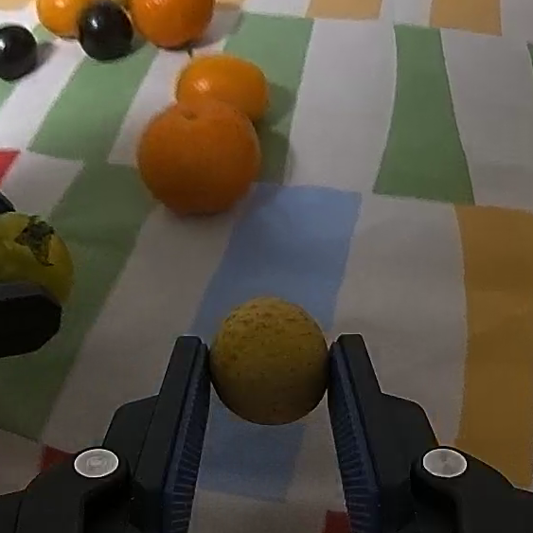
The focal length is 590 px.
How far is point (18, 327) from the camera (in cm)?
11.6
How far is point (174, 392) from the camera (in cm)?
9.6
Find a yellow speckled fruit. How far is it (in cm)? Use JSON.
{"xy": [270, 359], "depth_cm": 10.8}
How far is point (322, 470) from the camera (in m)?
0.138
